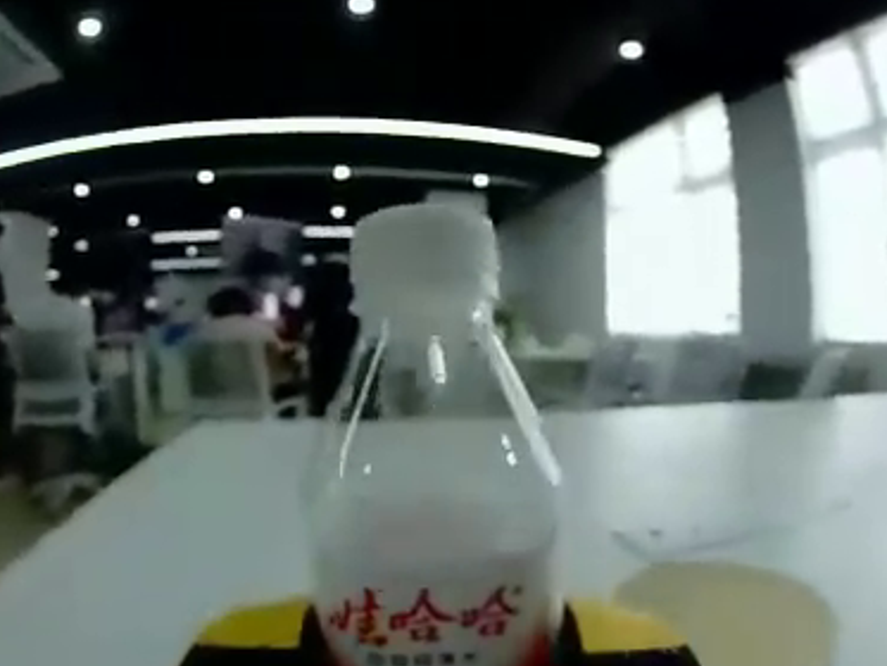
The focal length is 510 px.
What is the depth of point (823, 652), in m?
0.085
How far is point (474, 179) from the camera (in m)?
5.129
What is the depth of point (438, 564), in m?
0.080
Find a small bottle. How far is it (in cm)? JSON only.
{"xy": [433, 472], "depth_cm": 8.6}
